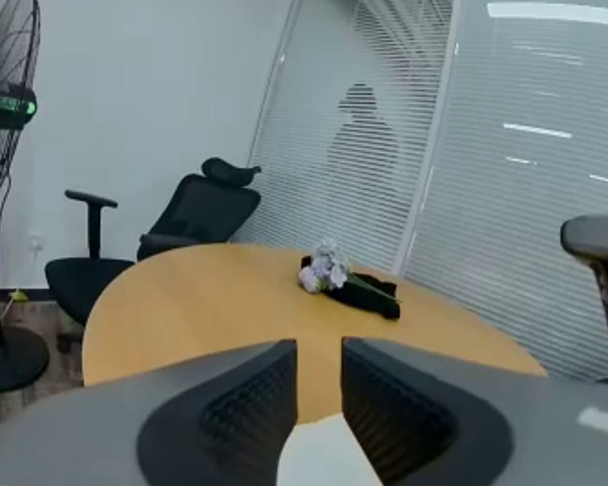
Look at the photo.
Depth to pixel x=377, y=251, please.

1129 mm

Determine whether pixel x=446, y=121 is positioned at a distance of less than 2000 mm from the camera. Reply YES or NO.

YES

distance camera pixel x=79, y=64

966 mm

Can you tell how far pixel x=86, y=68 is from the camera?

998 mm

Camera distance of pixel x=61, y=234?

1208 mm

Is pixel x=380, y=254 at less than 500 mm from the camera? Reply YES or NO.

NO

What's the as-the-crow-flies distance from pixel x=446, y=121 to pixel x=61, y=234?

1927 mm

Pixel x=79, y=258 — depth?

1022 mm

